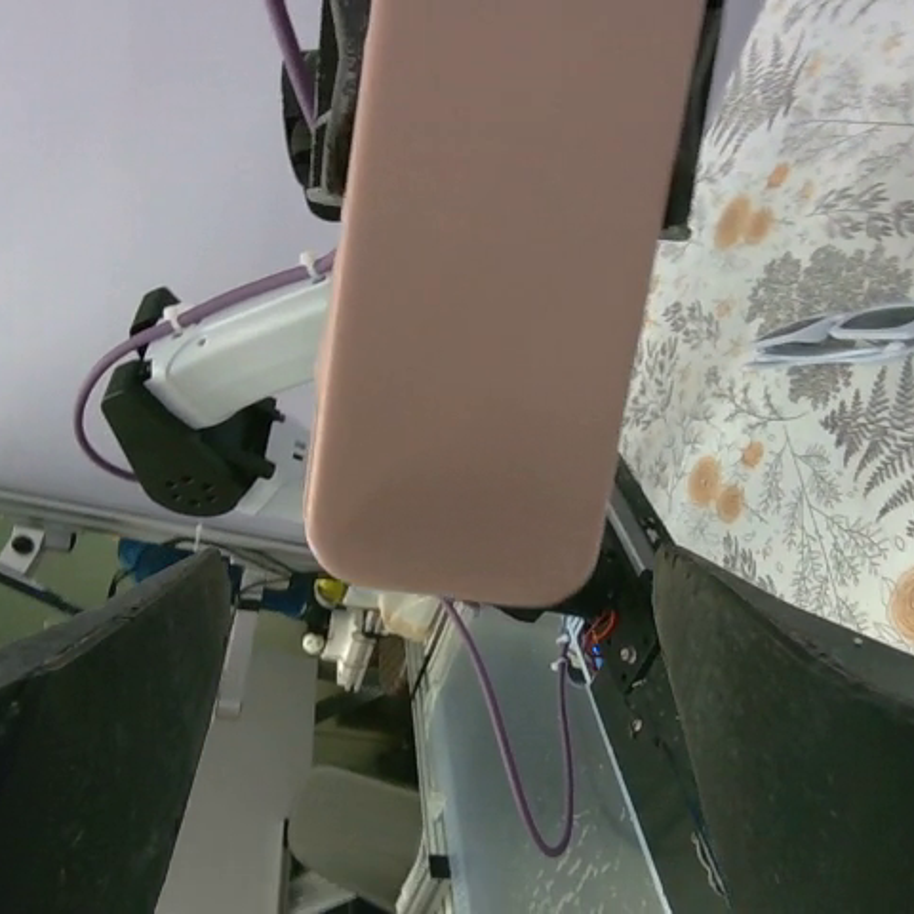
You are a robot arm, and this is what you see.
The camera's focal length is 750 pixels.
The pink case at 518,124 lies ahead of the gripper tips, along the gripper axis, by 0.069m.
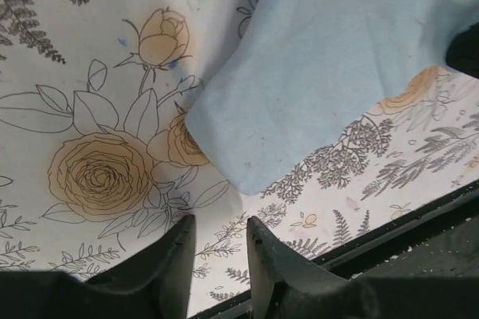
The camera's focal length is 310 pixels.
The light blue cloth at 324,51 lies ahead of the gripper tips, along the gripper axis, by 0.038m.
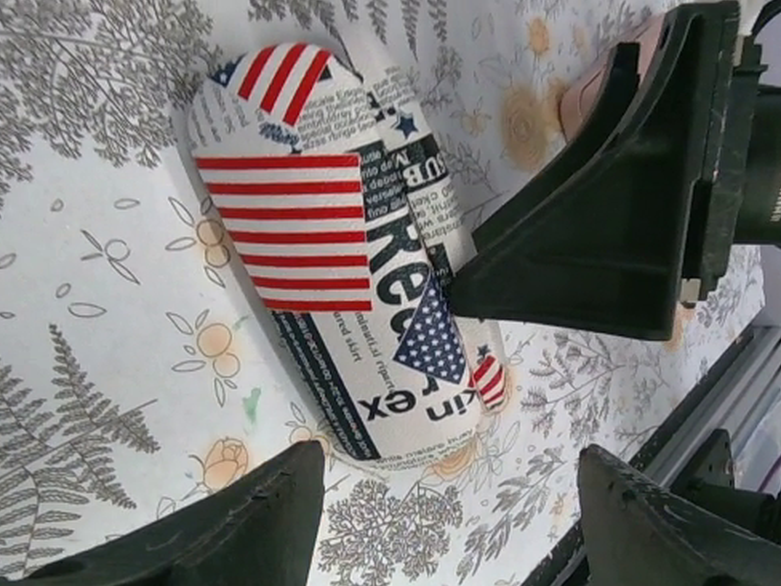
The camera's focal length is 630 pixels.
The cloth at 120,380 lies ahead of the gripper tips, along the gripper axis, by 0.042m.
